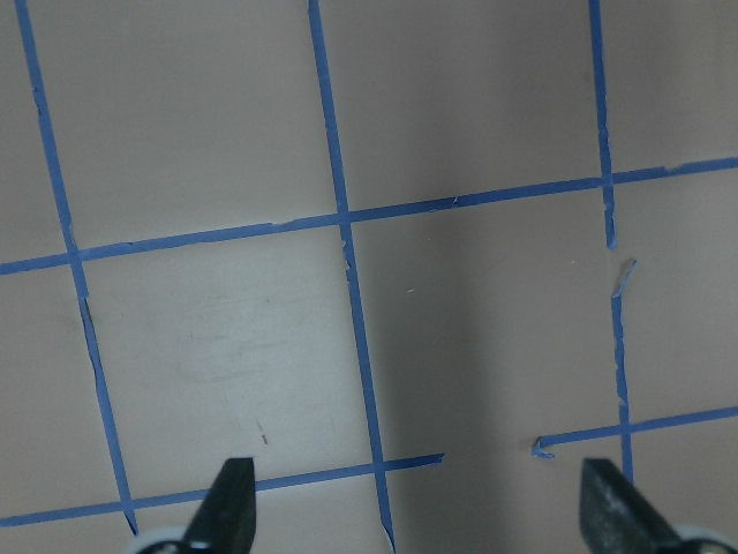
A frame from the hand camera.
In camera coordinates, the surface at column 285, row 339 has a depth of 0.496 metres.
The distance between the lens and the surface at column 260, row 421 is 0.505 metres.
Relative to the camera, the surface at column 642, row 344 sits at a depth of 0.513 metres.
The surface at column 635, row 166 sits 0.489 metres from the camera.
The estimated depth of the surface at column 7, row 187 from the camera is 0.465 metres.
